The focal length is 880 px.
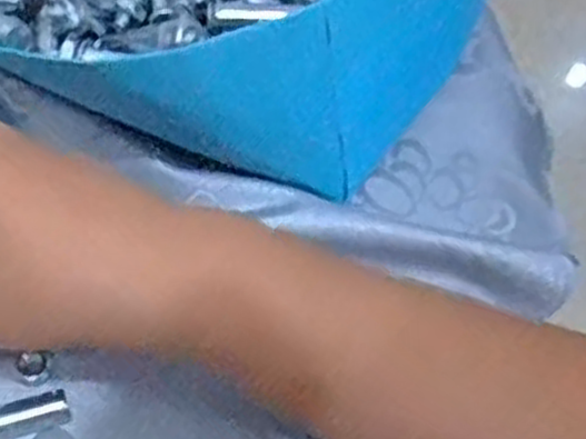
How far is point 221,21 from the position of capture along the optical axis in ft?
1.087

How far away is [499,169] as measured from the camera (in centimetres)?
40.8

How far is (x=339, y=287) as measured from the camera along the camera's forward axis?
0.270 m

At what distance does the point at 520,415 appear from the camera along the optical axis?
28.2 cm

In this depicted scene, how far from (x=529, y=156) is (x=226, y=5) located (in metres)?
0.173

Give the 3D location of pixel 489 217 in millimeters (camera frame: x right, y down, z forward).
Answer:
(81, -1, 386)

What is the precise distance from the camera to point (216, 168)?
0.368 metres

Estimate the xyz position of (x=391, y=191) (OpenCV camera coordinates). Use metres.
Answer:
(0.041, -0.012, 0.389)

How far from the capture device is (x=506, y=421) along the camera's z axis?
27.9cm

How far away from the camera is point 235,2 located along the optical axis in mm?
338

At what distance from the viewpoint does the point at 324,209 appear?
35.5cm

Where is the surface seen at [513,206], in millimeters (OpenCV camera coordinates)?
(93, -5, 397)

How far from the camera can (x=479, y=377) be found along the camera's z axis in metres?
0.284
